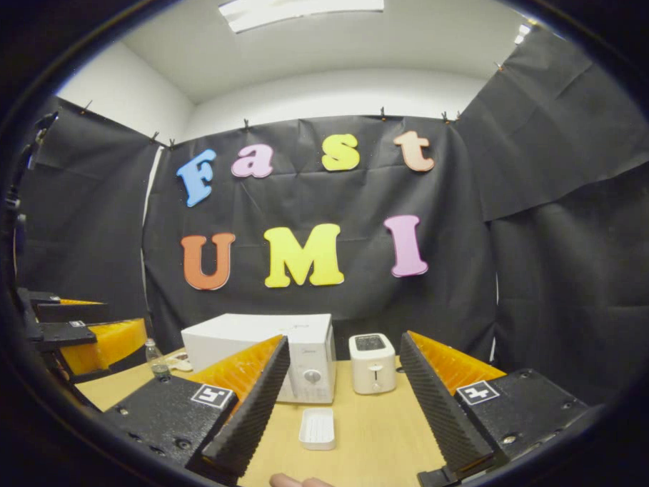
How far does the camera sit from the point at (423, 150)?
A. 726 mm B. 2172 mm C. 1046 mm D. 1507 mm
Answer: C. 1046 mm
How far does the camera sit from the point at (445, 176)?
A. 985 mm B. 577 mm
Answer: A. 985 mm
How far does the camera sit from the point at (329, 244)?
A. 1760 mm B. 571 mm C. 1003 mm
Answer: C. 1003 mm
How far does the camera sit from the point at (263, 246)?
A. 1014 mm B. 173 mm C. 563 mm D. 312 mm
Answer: A. 1014 mm
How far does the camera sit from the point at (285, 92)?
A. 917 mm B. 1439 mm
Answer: B. 1439 mm
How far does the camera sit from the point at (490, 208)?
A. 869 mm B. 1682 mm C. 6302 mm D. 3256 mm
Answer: A. 869 mm
